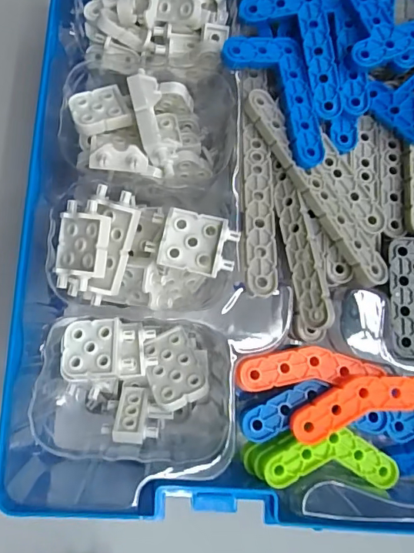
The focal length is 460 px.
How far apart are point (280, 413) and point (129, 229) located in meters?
0.096

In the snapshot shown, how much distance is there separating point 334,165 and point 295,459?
4.85 inches

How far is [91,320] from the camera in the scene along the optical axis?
213 mm

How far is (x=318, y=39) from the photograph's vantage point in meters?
0.201

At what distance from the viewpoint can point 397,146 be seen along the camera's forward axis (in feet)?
0.712

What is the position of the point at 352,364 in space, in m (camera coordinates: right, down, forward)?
(0.059, 0.035, 0.201)

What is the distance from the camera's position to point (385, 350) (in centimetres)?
20.3

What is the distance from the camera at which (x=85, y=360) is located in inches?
8.19

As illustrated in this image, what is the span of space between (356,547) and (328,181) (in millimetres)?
189

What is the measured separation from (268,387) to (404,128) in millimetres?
128

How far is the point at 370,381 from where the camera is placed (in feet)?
0.636

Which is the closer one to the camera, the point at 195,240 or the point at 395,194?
the point at 195,240

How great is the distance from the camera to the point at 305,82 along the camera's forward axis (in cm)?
20.2

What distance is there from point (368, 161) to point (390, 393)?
0.330 ft

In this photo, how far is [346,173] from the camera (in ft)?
0.683

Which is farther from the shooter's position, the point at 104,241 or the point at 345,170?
the point at 345,170

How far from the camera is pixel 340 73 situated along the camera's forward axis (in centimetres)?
20.3

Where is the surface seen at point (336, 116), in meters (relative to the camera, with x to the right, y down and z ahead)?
(0.058, -0.072, 0.204)

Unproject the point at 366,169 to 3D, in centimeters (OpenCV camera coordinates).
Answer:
(7.3, -5.0, 21.6)

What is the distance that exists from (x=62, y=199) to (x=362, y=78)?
14.5 centimetres

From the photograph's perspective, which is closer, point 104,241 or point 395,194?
point 104,241
